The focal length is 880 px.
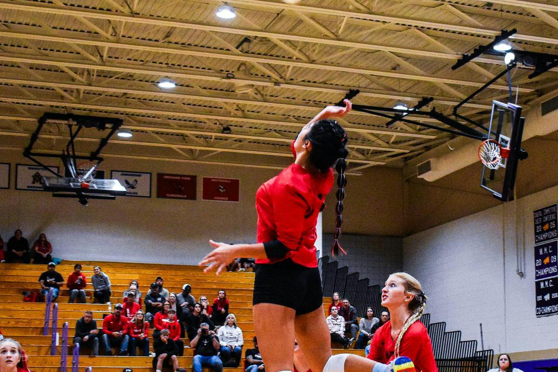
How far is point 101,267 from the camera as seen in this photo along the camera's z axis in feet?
87.2

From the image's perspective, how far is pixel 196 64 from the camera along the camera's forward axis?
2183 centimetres

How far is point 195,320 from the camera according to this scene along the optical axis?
21.1m

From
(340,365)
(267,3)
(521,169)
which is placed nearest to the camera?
(340,365)

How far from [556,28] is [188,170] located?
1363cm

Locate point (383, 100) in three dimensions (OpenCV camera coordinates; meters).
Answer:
(2.79, -2.29, 23.49)

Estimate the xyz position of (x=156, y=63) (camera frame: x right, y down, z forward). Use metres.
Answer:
(-2.87, -2.91, 21.49)

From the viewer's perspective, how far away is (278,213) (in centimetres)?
455

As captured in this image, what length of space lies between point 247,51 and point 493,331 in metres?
10.5

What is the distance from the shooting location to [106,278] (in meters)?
23.4

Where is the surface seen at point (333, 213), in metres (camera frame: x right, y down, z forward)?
(1.83, 0.91, 29.63)

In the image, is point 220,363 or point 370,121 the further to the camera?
point 370,121

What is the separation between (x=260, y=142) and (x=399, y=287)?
22.7 m

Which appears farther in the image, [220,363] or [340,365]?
[220,363]

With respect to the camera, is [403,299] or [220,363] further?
[220,363]

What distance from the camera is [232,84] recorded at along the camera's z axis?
2266cm

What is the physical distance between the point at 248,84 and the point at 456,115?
5179 millimetres

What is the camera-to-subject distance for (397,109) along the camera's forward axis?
21582 mm

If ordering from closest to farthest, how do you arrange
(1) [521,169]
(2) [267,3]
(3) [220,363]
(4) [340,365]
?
1. (4) [340,365]
2. (2) [267,3]
3. (3) [220,363]
4. (1) [521,169]

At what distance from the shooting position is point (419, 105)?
71.6 feet

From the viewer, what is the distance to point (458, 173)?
26.8 m

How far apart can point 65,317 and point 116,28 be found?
7.33m

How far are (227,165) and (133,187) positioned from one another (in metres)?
3.02
